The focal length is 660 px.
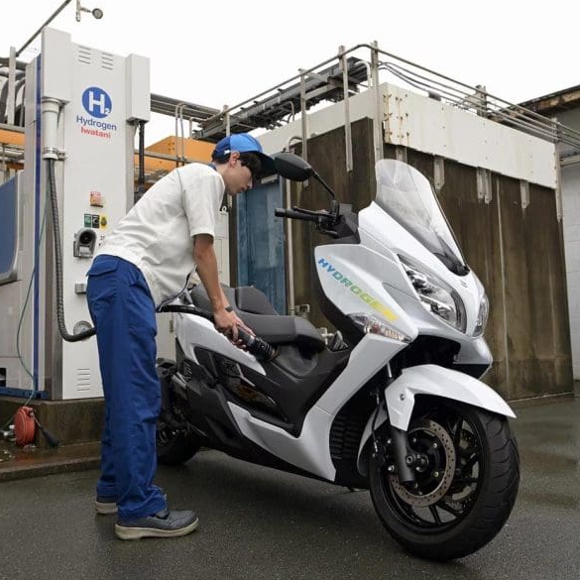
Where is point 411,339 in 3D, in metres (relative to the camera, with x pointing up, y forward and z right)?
(-0.18, 2.43, 0.45)

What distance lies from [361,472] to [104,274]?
1358 millimetres

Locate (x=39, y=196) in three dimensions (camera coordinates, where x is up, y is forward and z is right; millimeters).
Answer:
(705, 4986, -1896)

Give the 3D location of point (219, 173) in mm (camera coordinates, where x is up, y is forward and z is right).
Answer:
(543, 3066, -327)

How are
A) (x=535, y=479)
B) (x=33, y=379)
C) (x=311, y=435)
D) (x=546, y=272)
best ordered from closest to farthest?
(x=311, y=435), (x=535, y=479), (x=33, y=379), (x=546, y=272)

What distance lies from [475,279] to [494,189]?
5.51 m

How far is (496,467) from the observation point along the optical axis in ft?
7.44

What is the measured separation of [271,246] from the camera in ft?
25.2

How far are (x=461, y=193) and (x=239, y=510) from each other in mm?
5197

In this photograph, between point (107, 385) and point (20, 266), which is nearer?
point (107, 385)

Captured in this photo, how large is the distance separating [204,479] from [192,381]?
685 mm

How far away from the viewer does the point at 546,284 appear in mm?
8447

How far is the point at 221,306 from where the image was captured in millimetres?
2895

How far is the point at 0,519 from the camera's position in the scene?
121 inches

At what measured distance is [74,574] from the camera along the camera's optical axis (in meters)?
2.35

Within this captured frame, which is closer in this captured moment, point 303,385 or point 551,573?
point 551,573

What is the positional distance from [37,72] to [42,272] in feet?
4.91

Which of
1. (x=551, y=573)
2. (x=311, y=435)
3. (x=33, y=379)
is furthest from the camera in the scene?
(x=33, y=379)

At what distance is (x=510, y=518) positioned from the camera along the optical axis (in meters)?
3.06

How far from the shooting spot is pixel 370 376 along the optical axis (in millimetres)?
2584

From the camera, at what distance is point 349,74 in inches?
299

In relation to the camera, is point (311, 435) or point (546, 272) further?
point (546, 272)

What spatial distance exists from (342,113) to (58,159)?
315 centimetres
